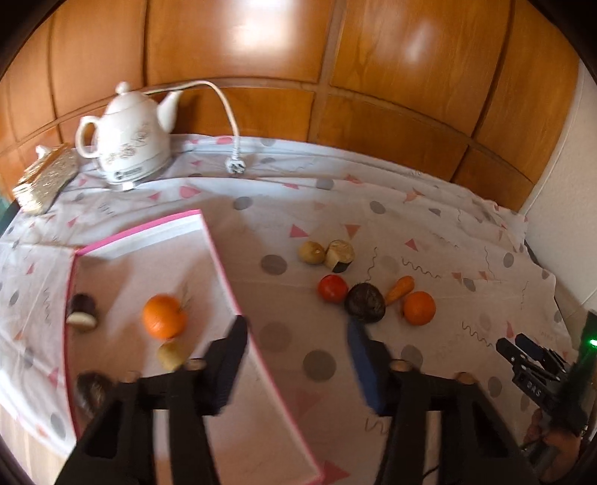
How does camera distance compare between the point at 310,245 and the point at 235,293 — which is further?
the point at 310,245

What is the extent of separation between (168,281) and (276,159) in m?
0.306

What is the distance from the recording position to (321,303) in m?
0.228

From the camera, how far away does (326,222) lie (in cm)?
32.1

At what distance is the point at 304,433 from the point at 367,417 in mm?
57

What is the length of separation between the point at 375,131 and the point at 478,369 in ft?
1.521

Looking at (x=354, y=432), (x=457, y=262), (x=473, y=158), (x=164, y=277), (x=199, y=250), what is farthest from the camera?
(x=473, y=158)

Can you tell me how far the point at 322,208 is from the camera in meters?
0.340

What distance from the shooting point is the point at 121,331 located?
0.534 feet

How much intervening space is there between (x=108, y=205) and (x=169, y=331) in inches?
11.19

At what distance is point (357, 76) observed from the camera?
1.132 ft

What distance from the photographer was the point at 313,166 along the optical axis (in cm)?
41.8

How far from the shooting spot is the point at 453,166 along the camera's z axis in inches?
18.21

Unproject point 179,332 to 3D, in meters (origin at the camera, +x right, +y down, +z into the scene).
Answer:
(-0.102, 0.075, 0.167)

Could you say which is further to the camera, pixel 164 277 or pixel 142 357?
pixel 164 277

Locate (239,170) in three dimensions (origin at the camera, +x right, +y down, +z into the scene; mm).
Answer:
(-101, -125, 373)

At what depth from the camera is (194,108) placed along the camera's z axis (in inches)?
15.23

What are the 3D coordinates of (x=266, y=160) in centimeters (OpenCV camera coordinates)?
(-6.1, -16.0, 42.3)

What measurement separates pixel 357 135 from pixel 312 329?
403mm

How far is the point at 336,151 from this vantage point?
448mm

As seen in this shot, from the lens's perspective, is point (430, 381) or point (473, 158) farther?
point (473, 158)

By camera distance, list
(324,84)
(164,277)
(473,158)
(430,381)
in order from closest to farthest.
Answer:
(430,381) → (164,277) → (324,84) → (473,158)

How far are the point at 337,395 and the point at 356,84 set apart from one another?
0.486m
